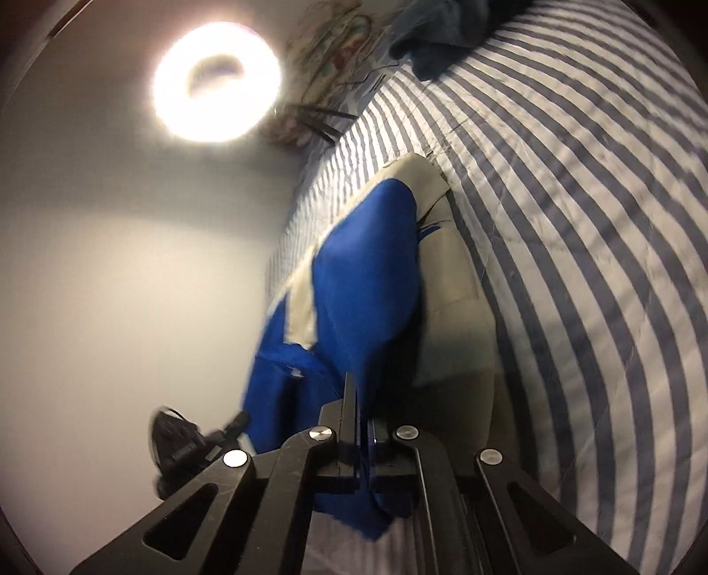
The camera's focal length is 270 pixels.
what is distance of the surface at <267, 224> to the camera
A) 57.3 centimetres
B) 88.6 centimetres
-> B
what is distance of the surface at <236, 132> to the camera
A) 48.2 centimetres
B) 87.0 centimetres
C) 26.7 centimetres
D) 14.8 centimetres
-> A
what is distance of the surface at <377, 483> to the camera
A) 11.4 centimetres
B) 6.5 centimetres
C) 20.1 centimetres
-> B
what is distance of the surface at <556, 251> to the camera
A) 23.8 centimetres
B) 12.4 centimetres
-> B
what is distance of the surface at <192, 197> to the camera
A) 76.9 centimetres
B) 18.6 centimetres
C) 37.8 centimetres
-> A
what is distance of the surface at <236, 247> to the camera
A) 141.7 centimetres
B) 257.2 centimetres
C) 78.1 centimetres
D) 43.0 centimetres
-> C
